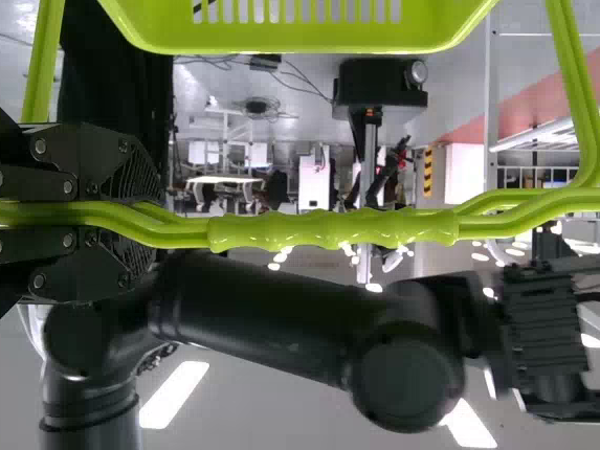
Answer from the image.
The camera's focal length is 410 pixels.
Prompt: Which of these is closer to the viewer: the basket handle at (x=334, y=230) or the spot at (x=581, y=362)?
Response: the basket handle at (x=334, y=230)

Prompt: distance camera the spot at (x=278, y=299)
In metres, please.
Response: around 0.300 m

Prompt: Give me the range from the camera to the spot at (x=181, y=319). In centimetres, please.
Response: around 31.3 cm

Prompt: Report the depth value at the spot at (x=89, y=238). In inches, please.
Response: around 6.5 in

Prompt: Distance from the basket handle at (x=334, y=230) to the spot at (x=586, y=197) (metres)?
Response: around 0.107 m

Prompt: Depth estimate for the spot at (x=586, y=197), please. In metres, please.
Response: around 0.169 m

